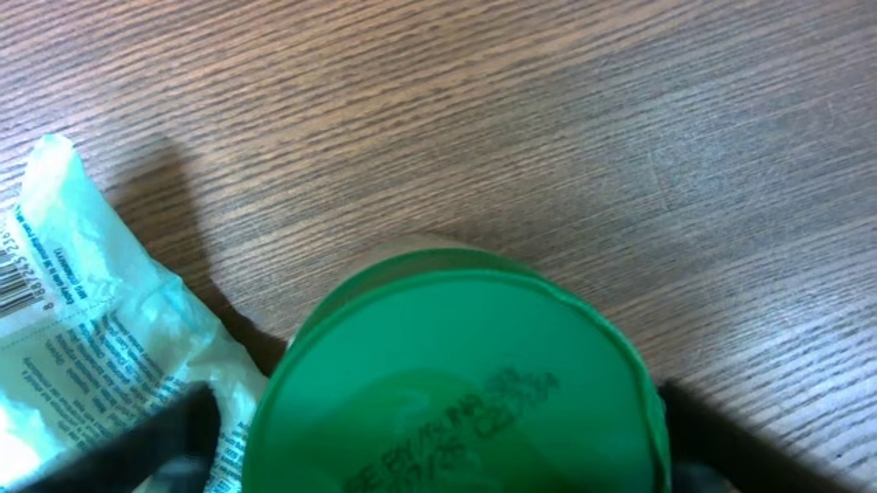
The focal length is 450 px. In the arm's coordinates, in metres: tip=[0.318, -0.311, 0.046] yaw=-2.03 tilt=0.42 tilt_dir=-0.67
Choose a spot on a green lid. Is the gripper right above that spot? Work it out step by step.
Green lid: at (461, 384)
Going straight down, the gripper lands at: (435, 404)
Offset right in the picture ≈ 0.002 m
Offset up in the picture ≈ 0.014 m
Picture right, in the arm's axes = (cos(yaw), sin(yaw)) = (cos(-2.03), sin(-2.03)) = (-0.443, -0.896)
Picture up, in the arm's axes = (-sin(yaw), cos(yaw)) = (0.896, -0.443)
Move = offset right × picture right + offset up × picture up = 0.002 × (-0.443, -0.896) + 0.014 × (0.896, -0.443) = (0.012, -0.008) m
Goal = tip + move = (0.318, -0.311) + (0.012, -0.008) = (0.330, -0.319) m
Length of the move = √(0.012² + (-0.008)²) = 0.014 m
Lined up (within 0.02 m)? 0.014 < 0.02, so yes
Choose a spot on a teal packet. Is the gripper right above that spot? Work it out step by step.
Teal packet: at (111, 334)
Going straight down, the gripper lands at: (435, 404)
Offset right in the picture ≈ -0.083 m
Offset up in the picture ≈ 0.009 m
Picture right, in the arm's axes = (cos(yaw), sin(yaw)) = (cos(-2.03), sin(-2.03)) = (-0.443, -0.896)
Picture up, in the arm's axes = (-sin(yaw), cos(yaw)) = (0.896, -0.443)
Move = offset right × picture right + offset up × picture up = -0.083 × (-0.443, -0.896) + 0.009 × (0.896, -0.443) = (0.045, 0.070) m
Goal = tip + move = (0.318, -0.311) + (0.045, 0.070) = (0.363, -0.241) m
Length of the move = √(0.045² + 0.070²) = 0.083 m
Lined up (within 0.02 m)? 0.083 ≥ 0.02, so no
